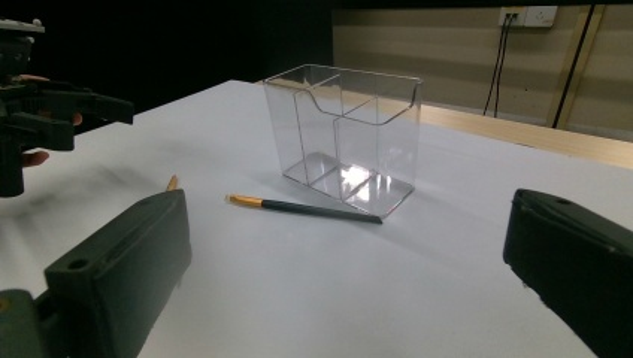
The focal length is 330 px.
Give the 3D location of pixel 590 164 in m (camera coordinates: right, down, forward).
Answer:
(0.258, -0.013, 0.303)

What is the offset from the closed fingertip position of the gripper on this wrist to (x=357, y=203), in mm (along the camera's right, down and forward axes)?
(27, 15, 166)

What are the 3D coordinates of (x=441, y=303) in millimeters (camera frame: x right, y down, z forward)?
(77, 77, 199)

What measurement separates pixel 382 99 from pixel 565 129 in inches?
54.36

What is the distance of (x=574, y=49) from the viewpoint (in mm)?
1135

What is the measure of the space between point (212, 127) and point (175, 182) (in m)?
0.15

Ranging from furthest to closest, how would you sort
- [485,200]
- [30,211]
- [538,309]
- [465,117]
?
[465,117] → [30,211] → [485,200] → [538,309]

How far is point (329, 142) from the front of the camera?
264mm

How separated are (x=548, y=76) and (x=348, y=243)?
1.37 metres

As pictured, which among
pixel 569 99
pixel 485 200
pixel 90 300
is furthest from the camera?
pixel 569 99

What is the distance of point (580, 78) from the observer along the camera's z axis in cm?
117.2

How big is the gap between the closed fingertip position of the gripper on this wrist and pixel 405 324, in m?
0.12

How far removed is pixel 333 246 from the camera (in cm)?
25.0

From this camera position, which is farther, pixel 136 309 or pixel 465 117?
pixel 465 117

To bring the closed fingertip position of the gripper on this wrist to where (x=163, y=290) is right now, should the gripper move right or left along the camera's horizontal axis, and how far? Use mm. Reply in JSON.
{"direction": "left", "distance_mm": 44}

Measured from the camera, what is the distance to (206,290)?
0.23 meters

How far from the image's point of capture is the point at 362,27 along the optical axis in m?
1.61

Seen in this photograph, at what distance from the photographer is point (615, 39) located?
1068 millimetres

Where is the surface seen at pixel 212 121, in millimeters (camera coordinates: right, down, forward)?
(-159, -87, 498)

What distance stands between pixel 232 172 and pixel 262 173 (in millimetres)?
37

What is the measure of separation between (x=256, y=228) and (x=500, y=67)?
4.578ft

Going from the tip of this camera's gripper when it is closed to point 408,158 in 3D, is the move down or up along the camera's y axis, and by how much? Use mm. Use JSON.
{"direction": "up", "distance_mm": 22}

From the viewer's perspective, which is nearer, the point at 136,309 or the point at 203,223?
the point at 136,309

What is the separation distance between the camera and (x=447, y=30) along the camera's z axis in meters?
1.36

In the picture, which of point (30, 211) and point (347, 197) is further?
point (30, 211)

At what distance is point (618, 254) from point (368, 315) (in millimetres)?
160

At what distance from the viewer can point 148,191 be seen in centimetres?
34.6
